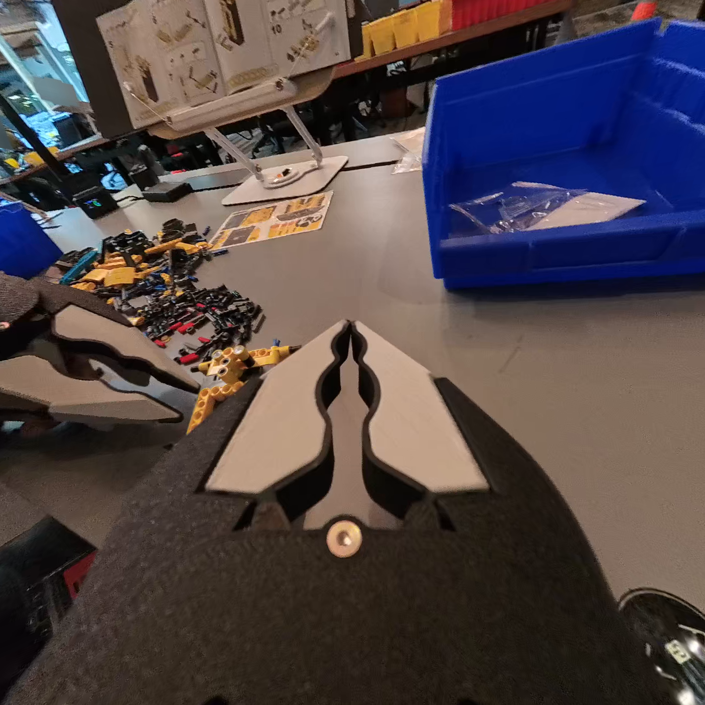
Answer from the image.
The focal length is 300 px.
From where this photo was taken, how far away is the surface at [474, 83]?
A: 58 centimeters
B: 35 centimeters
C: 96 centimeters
B: 35 centimeters
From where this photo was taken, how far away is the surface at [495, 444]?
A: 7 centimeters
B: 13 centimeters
A: 7 centimeters
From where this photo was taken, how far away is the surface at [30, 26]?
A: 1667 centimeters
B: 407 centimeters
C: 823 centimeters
B: 407 centimeters
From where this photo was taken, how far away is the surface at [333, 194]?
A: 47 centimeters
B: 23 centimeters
A: 47 centimeters
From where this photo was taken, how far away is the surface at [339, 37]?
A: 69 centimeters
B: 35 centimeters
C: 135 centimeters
B: 35 centimeters
